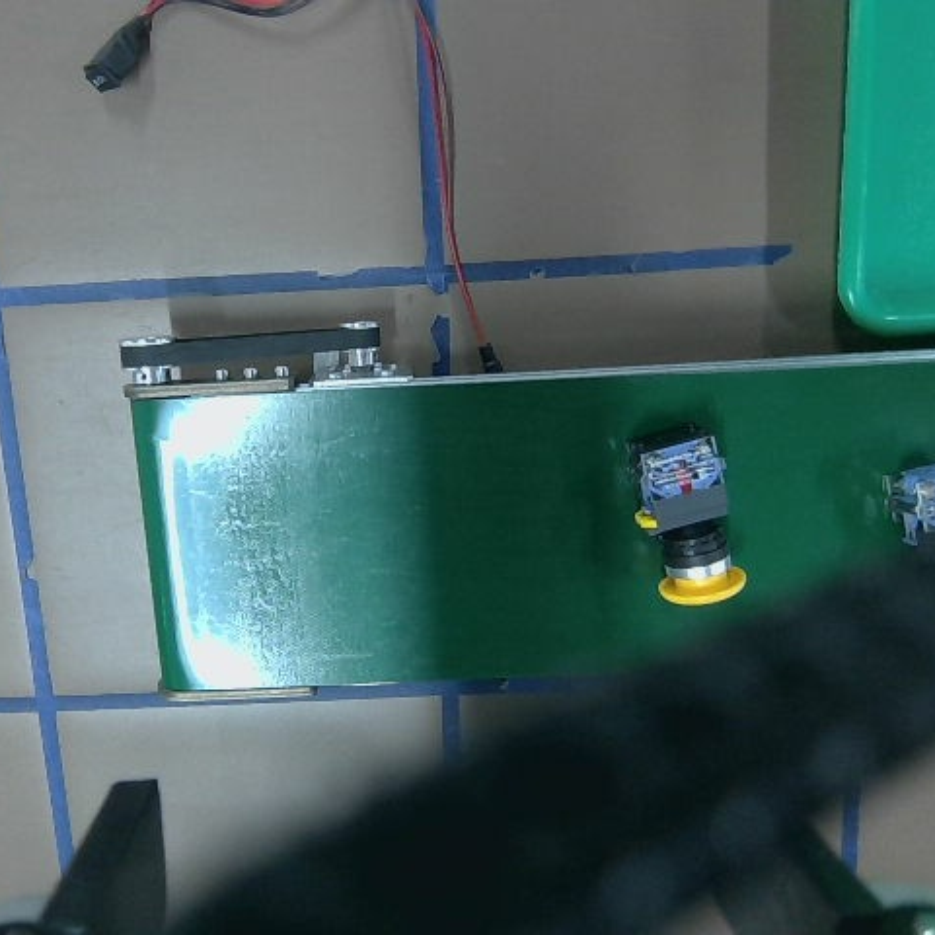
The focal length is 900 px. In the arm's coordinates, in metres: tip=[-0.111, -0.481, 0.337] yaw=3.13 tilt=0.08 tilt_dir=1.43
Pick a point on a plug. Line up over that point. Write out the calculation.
Plug: pixel (115, 59)
Spot straight below the gripper: (393, 481)
Error right in the image ≈ -0.129 m
Error up in the image ≈ 0.204 m
Image right, in the arm's axes = (cos(yaw), sin(yaw)) = (cos(3.13), sin(3.13)) = (-1.000, 0.012)
Image up, in the arm's axes = (-sin(yaw), cos(yaw)) = (-0.012, -1.000)
Move = error right × image right + error up × image up = -0.129 × (-1.000, 0.012) + 0.204 × (-0.012, -1.000) = (0.127, -0.206) m
New position = tip + move = (-0.111, -0.481) + (0.127, -0.206) = (0.016, -0.687) m
Length of the move = √(0.127² + (-0.206)²) = 0.242 m
Lined up already (within 0.02 m)? 0.242 ≥ 0.02, so no
